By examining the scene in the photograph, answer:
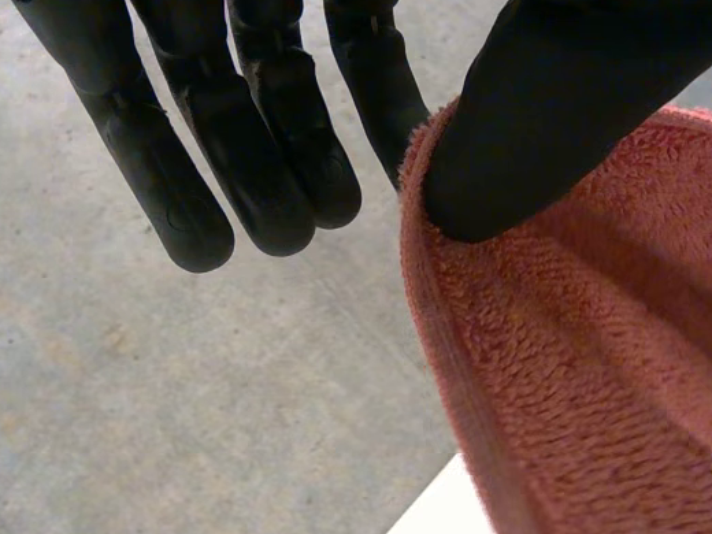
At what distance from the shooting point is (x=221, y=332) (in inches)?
26.50

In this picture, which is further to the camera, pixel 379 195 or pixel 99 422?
pixel 379 195

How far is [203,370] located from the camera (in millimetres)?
660

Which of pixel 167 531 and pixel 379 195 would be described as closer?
pixel 167 531

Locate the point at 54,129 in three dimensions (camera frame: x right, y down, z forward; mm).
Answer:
(-381, -174, 660)

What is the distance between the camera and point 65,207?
0.648m

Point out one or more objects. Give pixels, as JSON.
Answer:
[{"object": "towel", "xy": [586, 379]}]

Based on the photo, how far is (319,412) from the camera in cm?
69.0

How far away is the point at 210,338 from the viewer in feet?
2.193

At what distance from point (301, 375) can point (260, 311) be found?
98 millimetres

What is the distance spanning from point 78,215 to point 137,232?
0.238 ft

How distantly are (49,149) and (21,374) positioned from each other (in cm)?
27.5

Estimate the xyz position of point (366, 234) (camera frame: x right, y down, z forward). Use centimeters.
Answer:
(1.4, -4.5, 74.7)

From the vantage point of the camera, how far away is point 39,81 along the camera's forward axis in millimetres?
665

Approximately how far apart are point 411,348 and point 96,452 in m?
0.411

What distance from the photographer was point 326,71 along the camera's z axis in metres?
0.773

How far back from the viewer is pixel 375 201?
75.9 cm
